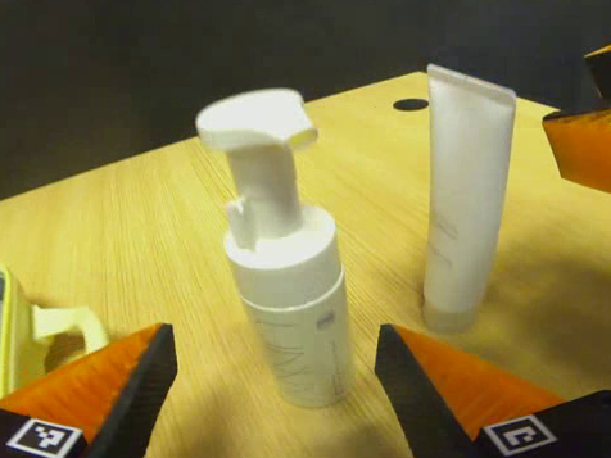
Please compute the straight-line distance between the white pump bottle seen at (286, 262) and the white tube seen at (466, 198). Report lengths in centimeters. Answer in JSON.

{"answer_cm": 10.2}

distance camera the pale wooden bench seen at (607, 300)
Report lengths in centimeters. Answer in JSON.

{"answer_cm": 26.4}

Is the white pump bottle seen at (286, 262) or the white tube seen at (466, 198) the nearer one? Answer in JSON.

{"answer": "white pump bottle"}

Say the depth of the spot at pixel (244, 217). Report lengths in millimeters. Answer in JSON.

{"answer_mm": 146}

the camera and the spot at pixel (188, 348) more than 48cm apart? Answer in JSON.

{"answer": false}

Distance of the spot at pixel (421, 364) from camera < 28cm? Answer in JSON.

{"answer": true}

